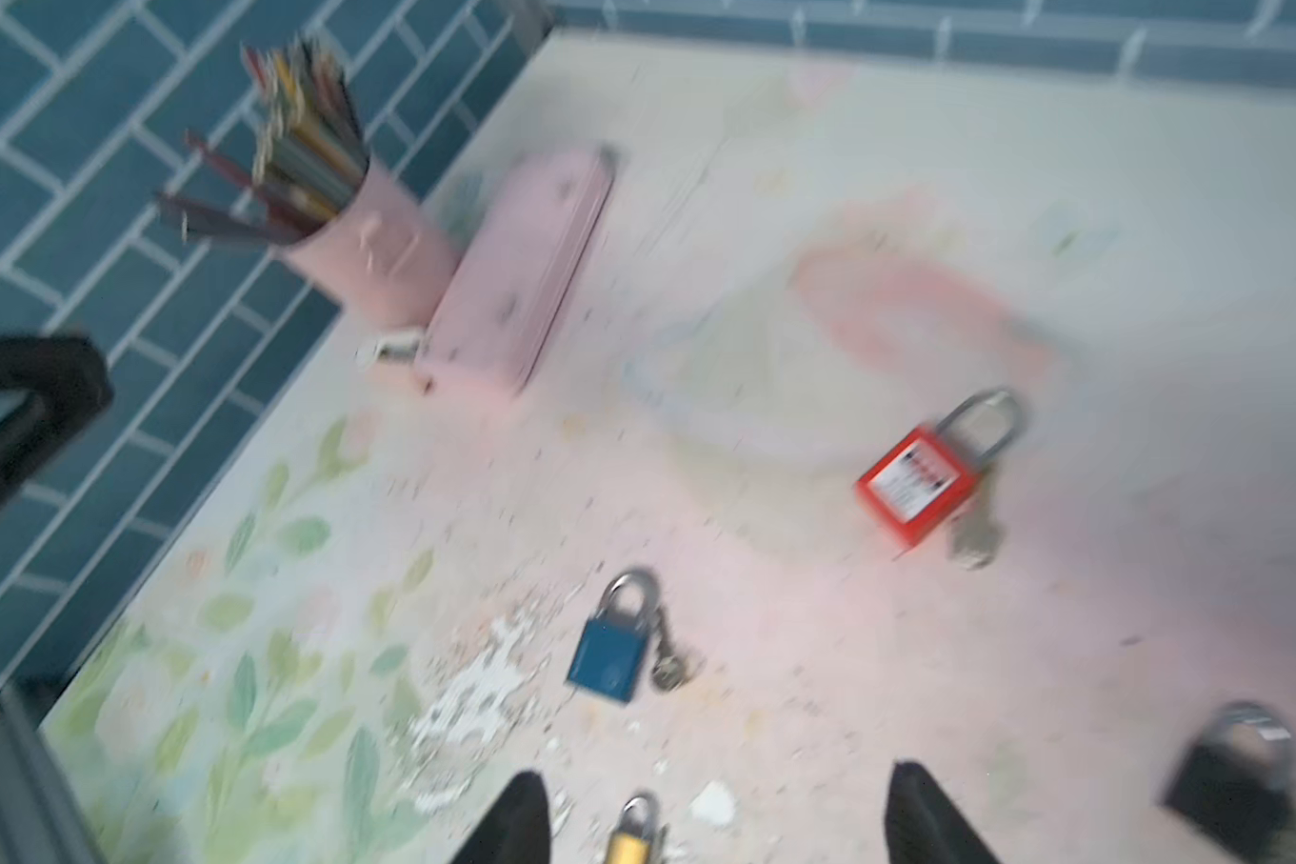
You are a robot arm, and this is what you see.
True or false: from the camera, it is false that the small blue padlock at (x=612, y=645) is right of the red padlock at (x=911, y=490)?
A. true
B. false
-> A
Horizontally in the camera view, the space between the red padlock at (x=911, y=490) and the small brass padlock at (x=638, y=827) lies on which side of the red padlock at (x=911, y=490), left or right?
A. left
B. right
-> A
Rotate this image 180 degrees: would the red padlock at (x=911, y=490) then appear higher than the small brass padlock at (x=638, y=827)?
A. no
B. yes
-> A
